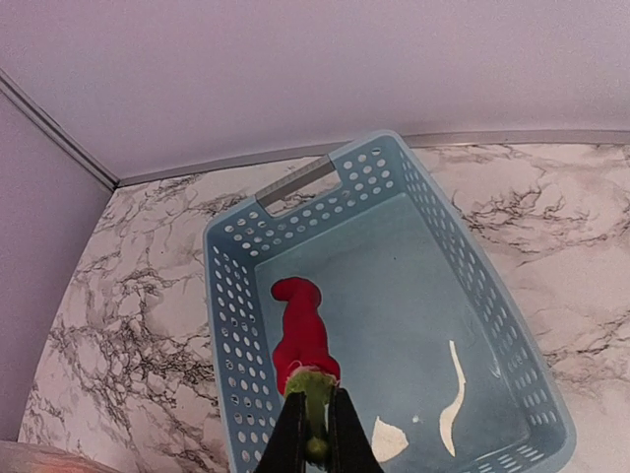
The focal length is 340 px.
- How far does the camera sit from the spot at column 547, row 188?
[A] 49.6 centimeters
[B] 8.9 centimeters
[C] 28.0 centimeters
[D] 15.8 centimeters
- [C] 28.0 centimeters
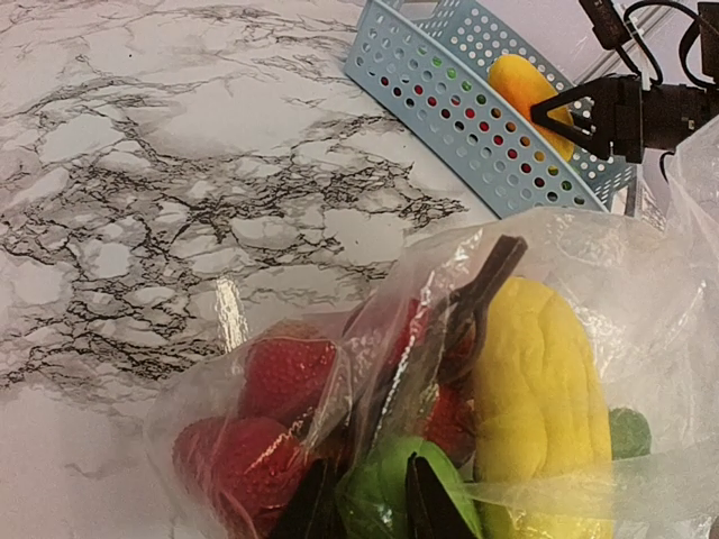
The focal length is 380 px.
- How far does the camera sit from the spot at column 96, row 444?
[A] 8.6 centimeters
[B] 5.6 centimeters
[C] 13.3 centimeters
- [C] 13.3 centimeters
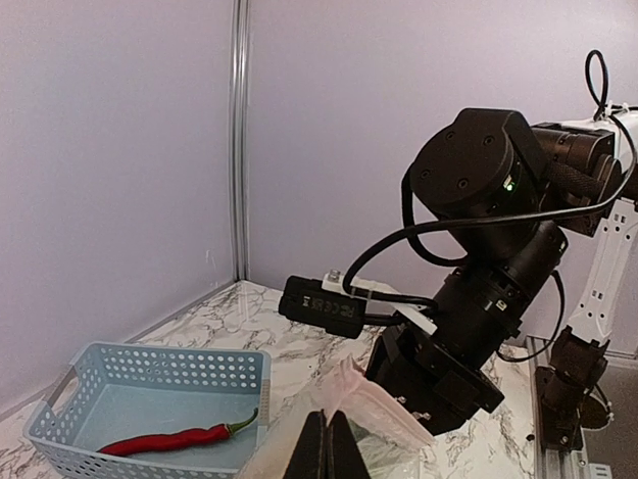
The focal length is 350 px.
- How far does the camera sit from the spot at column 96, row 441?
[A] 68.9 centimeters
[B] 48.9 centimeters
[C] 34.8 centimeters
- [C] 34.8 centimeters
